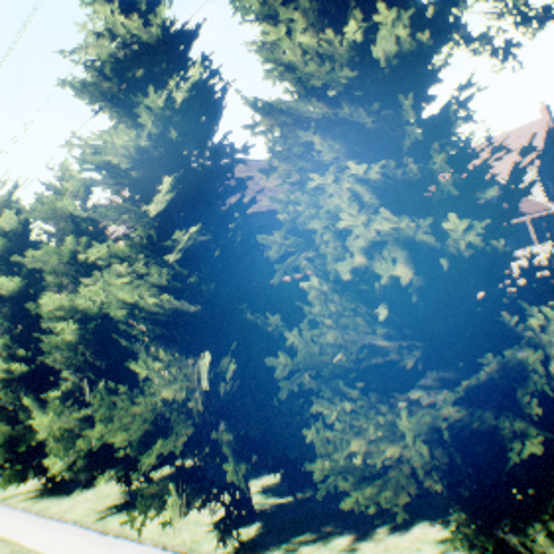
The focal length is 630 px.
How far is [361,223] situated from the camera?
8548 millimetres

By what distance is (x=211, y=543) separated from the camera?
1256cm

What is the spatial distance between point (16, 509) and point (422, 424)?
612 inches

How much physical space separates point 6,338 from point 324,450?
47.6 feet

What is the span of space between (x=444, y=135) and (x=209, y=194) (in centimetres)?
589

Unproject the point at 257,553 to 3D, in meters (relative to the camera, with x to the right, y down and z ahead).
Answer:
(-0.40, 4.41, 11.53)

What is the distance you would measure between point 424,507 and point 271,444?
8.73ft

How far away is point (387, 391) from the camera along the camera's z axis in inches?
372

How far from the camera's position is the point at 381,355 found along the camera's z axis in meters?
9.55

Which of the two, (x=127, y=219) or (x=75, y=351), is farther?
(x=75, y=351)

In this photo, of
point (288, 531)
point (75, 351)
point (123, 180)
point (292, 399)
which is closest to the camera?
point (292, 399)

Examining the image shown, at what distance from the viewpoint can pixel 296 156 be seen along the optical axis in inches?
337

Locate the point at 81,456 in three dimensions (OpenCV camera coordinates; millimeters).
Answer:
(-5011, 4358, 16694)

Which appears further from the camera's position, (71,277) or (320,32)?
(71,277)

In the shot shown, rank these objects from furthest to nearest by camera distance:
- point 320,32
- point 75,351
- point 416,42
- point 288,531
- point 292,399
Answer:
1. point 75,351
2. point 288,531
3. point 292,399
4. point 320,32
5. point 416,42

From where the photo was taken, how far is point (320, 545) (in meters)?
11.2

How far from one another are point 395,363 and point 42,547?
9.87 m

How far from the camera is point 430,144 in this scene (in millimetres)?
8261

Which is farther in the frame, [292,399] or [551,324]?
[292,399]

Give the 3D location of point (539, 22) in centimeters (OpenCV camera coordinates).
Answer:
(1107, -1092, 2631)

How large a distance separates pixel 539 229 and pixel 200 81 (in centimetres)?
4572

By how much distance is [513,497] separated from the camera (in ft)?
25.0

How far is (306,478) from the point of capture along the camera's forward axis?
12.2 m
